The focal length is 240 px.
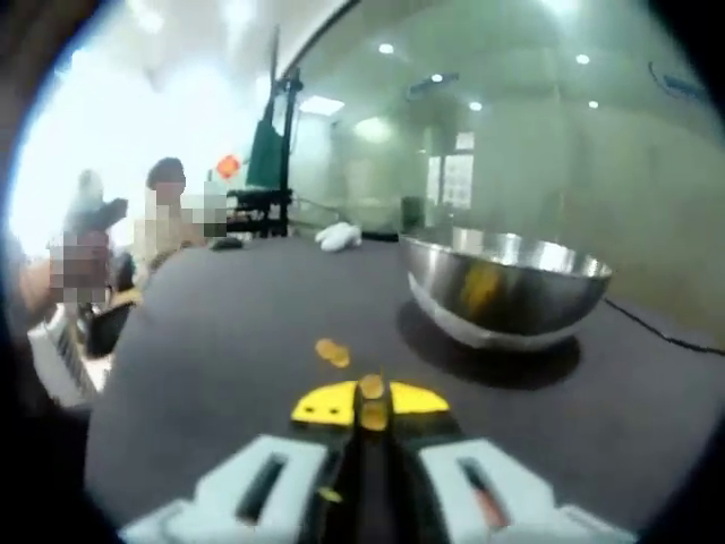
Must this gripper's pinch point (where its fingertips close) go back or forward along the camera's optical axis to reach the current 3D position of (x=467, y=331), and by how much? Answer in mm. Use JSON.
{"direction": "forward", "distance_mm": 24}

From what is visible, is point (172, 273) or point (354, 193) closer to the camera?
point (172, 273)

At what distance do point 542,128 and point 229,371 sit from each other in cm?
70.0

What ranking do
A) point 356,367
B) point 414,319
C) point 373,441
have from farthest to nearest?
point 414,319, point 356,367, point 373,441

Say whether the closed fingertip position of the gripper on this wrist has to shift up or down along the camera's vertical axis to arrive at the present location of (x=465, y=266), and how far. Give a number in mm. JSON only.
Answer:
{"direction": "up", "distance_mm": 60}

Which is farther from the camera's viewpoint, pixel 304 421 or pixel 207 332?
pixel 207 332

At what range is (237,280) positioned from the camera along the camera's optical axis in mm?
339

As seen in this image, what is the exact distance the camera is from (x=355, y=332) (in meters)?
0.22

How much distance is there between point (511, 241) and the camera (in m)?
0.26

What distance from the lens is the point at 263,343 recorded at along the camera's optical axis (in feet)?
0.61

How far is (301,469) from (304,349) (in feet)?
0.48

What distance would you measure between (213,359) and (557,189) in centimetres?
65.3

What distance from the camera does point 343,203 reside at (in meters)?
1.11

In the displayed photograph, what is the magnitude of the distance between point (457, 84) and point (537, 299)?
0.72m

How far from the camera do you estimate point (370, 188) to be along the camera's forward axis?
3.063 ft

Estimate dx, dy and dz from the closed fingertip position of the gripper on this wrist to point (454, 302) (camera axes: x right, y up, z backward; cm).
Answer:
(4.1, 3.8, -1.7)

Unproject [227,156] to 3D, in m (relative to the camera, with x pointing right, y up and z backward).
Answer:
(-2.104, 1.694, -2.657)

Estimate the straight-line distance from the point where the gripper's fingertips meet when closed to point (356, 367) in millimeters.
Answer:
49

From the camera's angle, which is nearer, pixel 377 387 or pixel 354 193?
pixel 377 387

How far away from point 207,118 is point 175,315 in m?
3.63

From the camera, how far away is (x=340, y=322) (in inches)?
9.27

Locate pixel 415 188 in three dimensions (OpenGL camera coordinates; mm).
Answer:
(140, 283, -745)

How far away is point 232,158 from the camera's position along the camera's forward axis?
8.893 ft

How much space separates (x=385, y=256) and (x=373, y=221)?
1.501 feet

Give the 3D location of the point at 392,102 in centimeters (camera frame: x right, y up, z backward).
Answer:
(7.4, 65.3, -73.2)

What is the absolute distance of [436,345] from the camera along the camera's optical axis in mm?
201

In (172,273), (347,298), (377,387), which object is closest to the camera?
(377,387)
